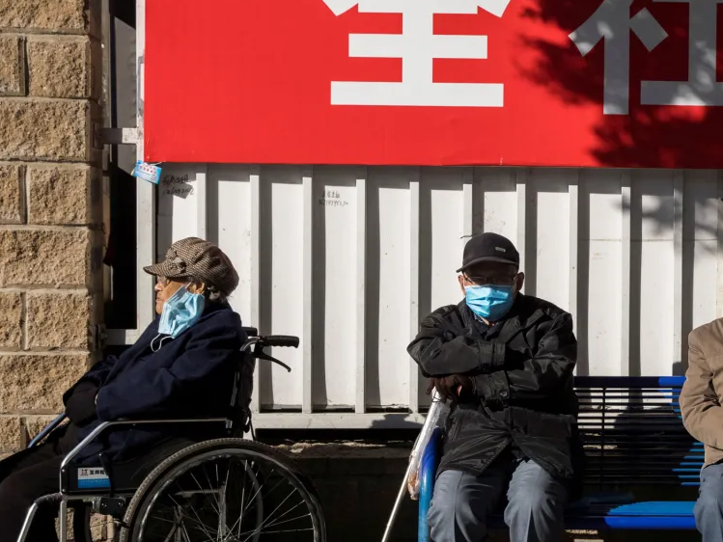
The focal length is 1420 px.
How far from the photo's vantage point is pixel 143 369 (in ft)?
17.0

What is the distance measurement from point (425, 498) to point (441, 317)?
659 mm

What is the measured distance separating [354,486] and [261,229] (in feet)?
3.62

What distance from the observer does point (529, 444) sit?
16.6 feet

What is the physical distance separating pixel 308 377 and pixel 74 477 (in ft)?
3.73

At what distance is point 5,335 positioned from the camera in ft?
19.2

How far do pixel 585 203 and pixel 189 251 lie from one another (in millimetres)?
1611

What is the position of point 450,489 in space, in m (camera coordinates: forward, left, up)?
(5.02, -0.31, -0.76)

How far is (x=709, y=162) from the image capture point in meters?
5.61

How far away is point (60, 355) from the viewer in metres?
5.83

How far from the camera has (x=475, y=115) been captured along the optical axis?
5.68 meters

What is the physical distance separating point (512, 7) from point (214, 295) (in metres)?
1.65

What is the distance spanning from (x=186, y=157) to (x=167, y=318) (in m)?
0.79

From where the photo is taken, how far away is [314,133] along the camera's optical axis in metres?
5.75

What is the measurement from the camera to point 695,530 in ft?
16.9

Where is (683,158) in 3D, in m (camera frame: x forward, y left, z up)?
(5.62, -1.30, 0.45)

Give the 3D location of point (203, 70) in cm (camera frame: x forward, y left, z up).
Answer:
(579, 64, 81)

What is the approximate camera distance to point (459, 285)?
5.72 m
